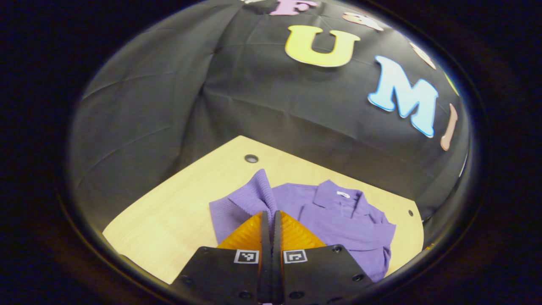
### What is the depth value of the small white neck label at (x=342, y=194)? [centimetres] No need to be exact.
Somewhere near 42 cm.

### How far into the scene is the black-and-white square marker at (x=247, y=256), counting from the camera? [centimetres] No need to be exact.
Somewhere near 6 cm.

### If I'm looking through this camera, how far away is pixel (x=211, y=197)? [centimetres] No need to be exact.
Roughly 32 cm.

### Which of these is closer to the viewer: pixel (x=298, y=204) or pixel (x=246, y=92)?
The nearer one is pixel (x=298, y=204).

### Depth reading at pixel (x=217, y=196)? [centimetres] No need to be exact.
The camera is 33 cm from pixel (x=217, y=196).

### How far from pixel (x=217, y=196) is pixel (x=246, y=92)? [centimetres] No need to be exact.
60 cm or so.

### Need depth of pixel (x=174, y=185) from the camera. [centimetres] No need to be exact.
32 cm from the camera.

